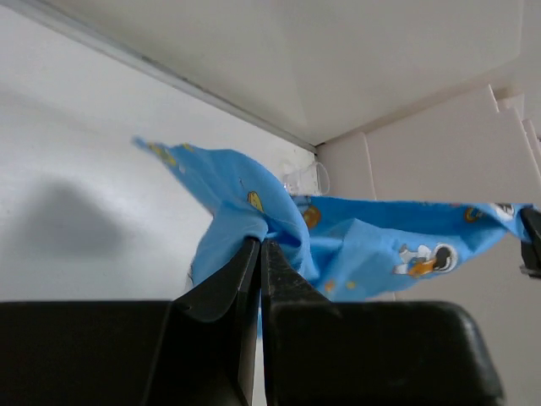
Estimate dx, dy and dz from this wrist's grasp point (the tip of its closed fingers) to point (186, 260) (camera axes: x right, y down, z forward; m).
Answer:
(-0.135, 0.070, 0.389)

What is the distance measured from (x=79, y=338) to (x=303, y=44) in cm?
64.0

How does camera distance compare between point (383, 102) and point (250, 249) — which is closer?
point (250, 249)

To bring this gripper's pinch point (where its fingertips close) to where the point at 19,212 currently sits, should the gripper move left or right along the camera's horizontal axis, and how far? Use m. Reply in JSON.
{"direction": "left", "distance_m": 0.277}

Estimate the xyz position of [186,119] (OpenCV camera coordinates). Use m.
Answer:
(-0.159, -0.161, 0.605)

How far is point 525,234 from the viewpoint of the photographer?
401 mm

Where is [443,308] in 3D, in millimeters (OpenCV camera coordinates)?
(18, 10, 34)

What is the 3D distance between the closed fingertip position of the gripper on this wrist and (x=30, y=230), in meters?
0.35

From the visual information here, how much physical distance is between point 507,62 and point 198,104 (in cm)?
68.8

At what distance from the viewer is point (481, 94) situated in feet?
2.65

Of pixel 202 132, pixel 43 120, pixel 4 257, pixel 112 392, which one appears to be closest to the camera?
pixel 112 392

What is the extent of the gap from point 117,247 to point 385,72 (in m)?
0.62

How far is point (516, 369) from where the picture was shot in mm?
704

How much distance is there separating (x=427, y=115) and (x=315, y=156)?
33.2 cm

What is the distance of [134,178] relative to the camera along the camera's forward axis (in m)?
0.49

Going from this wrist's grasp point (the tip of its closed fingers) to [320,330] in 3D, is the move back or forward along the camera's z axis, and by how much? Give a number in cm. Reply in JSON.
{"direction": "back", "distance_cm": 11.8}

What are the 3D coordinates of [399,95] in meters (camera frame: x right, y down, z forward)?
(0.310, -0.276, 0.807)

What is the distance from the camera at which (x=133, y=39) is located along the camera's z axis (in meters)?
0.53

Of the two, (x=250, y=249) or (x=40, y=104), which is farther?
(x=40, y=104)

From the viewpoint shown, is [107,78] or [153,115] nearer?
[107,78]

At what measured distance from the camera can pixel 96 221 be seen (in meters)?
0.43

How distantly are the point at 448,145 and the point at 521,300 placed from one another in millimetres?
395

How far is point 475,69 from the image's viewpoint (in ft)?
2.43

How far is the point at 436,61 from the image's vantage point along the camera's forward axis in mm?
687

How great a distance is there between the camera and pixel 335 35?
577mm

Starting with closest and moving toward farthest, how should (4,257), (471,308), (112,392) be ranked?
(112,392) < (4,257) < (471,308)

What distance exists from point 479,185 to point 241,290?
874 millimetres
